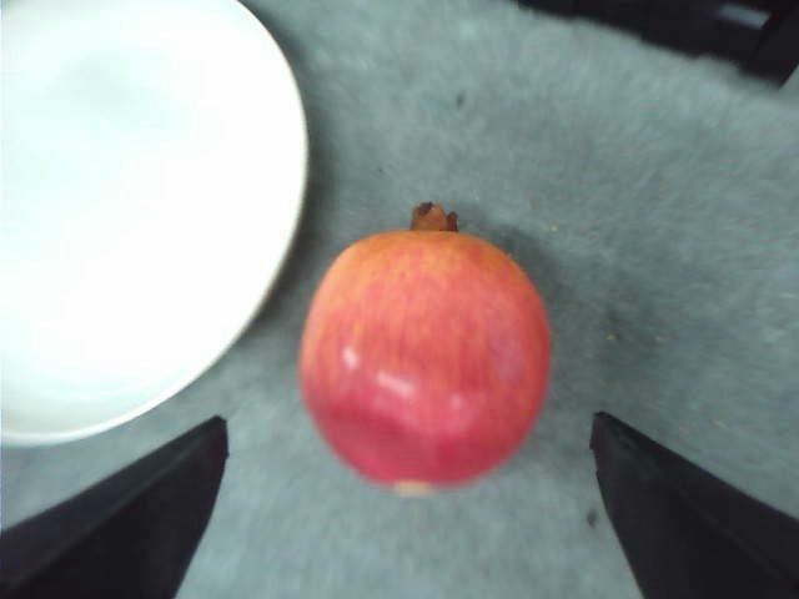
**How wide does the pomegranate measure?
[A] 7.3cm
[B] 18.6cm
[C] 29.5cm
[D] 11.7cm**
[A] 7.3cm

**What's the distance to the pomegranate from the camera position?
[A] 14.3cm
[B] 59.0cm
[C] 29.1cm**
[A] 14.3cm

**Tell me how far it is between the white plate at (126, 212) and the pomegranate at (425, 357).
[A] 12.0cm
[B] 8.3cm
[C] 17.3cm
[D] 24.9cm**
[C] 17.3cm

